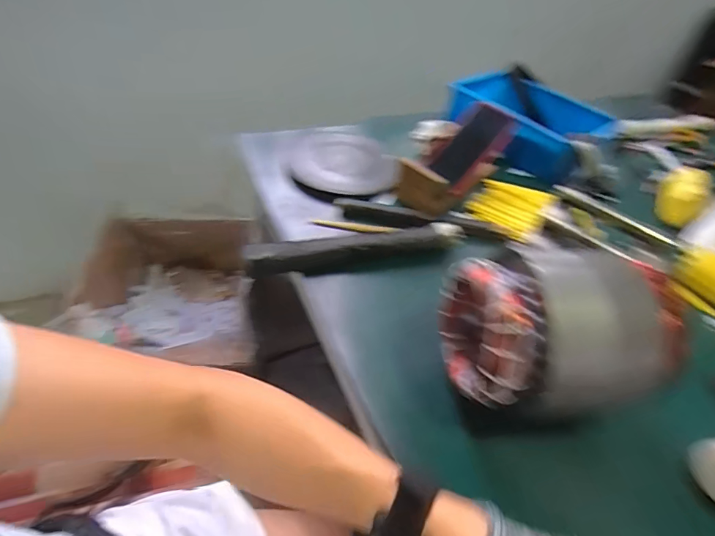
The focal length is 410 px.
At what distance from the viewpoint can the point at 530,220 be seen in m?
0.624

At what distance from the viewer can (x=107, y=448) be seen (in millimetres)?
249

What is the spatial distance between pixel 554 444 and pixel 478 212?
1.166ft

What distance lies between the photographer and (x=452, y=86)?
79.5 cm

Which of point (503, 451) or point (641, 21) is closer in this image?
point (503, 451)

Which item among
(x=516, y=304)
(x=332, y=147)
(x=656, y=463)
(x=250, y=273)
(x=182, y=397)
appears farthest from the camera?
(x=332, y=147)

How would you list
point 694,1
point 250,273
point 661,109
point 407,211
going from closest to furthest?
point 250,273, point 407,211, point 661,109, point 694,1

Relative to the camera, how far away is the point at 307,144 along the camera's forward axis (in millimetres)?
720

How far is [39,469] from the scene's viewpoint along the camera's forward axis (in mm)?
538

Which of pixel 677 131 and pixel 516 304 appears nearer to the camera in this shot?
pixel 516 304

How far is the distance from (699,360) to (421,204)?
0.394m

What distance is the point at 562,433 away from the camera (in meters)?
0.399

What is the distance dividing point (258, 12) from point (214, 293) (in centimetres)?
66.6

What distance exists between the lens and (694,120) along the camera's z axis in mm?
1013

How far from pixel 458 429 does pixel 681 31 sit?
6.387 feet

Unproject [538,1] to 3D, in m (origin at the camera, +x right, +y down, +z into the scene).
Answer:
(0.636, -0.936, 1.443)

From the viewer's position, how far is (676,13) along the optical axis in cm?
152.4

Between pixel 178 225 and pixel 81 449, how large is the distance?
85.7 cm

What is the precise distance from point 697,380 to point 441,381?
0.287 metres

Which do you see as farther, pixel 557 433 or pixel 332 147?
pixel 332 147

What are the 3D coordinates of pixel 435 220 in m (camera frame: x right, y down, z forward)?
(0.112, -0.068, 0.589)

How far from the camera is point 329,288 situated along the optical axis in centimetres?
51.6

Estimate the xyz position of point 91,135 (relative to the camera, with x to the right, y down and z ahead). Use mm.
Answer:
(-540, -268, 834)
